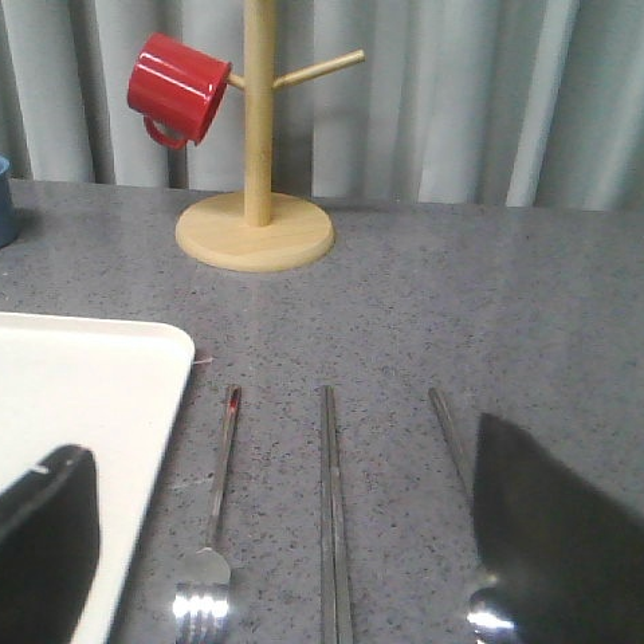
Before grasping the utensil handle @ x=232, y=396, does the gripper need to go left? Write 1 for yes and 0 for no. 1
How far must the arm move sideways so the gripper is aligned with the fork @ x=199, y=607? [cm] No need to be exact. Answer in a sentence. The left-right offset of the fork @ x=199, y=607 with respect to the end effector is 4 cm to the left.
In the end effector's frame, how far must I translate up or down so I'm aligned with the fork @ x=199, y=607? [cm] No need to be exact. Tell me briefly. Move the gripper 17 cm down.
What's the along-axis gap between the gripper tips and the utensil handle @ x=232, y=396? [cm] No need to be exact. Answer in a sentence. Depth-wise, along the approach, the utensil handle @ x=232, y=396 lies in front of the fingers by 28 cm.
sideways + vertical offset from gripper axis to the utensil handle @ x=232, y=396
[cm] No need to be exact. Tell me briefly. Go 3 cm to the left and 13 cm down.
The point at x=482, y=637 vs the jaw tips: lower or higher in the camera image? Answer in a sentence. In the camera image, the point at x=482, y=637 appears lower than the jaw tips.
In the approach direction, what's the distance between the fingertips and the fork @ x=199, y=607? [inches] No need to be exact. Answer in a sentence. Only counting the approach direction, the fork @ x=199, y=607 is forward of the fingertip plane by 5 in.
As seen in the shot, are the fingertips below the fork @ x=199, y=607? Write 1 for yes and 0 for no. 0.
